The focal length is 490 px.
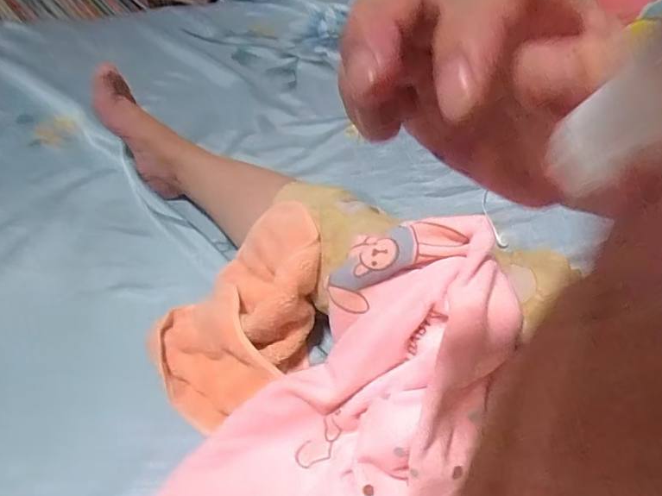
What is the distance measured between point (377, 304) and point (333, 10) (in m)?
0.793

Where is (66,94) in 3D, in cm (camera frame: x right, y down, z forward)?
(-48.6, -28.3, 93.7)

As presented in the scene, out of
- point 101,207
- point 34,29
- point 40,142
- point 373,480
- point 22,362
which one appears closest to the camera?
point 373,480

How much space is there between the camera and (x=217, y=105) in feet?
2.920

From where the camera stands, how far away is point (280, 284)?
506 millimetres

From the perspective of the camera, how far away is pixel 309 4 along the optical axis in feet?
3.439

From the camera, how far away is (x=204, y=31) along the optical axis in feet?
3.446

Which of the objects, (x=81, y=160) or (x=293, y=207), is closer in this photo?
(x=293, y=207)

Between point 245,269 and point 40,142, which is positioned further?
point 40,142

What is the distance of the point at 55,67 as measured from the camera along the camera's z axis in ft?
3.451

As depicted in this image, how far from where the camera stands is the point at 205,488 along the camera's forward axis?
18.43 inches

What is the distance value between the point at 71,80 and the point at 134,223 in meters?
0.459

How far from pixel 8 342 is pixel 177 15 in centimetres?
74.5

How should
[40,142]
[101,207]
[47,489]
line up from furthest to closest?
1. [40,142]
2. [101,207]
3. [47,489]

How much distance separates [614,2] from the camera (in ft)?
2.982

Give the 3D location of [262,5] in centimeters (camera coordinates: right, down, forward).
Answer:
(-15.0, -54.0, 110.3)

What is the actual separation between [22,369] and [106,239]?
0.199 metres

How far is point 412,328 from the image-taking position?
422 millimetres

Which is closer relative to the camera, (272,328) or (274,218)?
(272,328)

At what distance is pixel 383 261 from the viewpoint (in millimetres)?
438

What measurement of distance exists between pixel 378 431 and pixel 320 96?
0.655 meters

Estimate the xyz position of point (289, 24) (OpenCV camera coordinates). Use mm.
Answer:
(-85, -469, 1036)

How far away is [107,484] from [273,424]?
0.181 m
